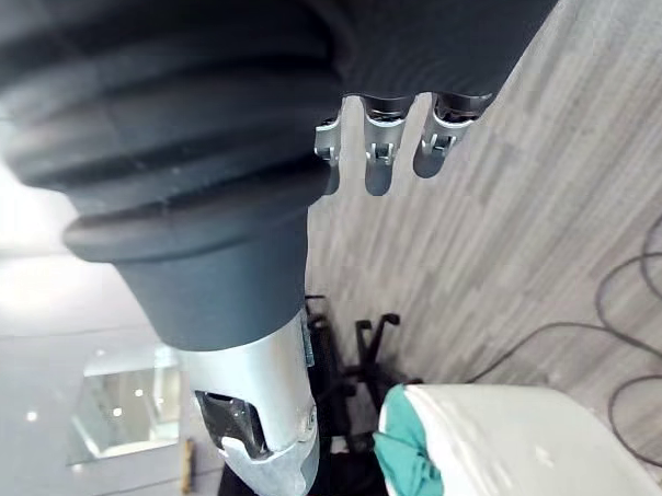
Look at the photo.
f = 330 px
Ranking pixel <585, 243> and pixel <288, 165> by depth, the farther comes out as pixel <585, 243>.
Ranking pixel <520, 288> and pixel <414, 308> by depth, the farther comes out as pixel <414, 308>.
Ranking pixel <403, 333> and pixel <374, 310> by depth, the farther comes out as pixel <374, 310>.
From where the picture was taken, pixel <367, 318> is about 5.8 ft away.
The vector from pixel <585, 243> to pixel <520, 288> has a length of 0.7 ft.
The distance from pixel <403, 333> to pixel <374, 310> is 0.9 ft.
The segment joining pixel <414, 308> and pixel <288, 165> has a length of 4.5 ft.
